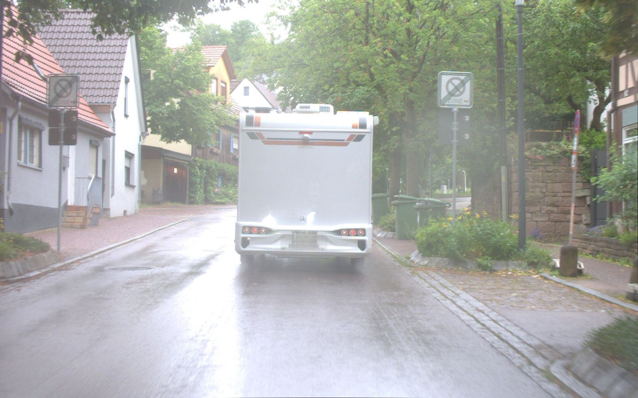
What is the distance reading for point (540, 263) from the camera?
63.5 ft

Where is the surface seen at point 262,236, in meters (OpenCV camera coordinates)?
(-0.87, 0.66, 18.09)

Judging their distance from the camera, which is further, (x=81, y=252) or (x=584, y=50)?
(x=584, y=50)

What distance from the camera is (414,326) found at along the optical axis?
1189 centimetres

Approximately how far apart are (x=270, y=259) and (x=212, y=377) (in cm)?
942

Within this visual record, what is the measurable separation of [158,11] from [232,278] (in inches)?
175

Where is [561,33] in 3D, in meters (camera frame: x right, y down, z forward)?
(6.97, -4.57, 32.41)

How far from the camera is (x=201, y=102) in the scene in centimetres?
5418

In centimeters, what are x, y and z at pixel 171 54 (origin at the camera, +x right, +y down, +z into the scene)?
(-675, -649, 5300)

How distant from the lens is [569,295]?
15866mm

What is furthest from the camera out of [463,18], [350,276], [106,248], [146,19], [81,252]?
[463,18]

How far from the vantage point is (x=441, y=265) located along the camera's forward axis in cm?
2004

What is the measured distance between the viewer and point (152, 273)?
710 inches

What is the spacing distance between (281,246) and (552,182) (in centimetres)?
1314

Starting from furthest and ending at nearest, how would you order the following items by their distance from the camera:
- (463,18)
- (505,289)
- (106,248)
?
(463,18), (106,248), (505,289)

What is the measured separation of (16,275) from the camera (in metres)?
16.6

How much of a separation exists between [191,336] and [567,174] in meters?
20.1

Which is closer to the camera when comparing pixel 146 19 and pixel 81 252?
pixel 146 19

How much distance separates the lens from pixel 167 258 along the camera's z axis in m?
21.3

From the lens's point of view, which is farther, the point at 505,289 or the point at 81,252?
the point at 81,252

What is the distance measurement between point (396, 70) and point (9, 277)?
15.3 metres

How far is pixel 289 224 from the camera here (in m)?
18.2

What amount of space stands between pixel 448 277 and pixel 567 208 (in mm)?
11843
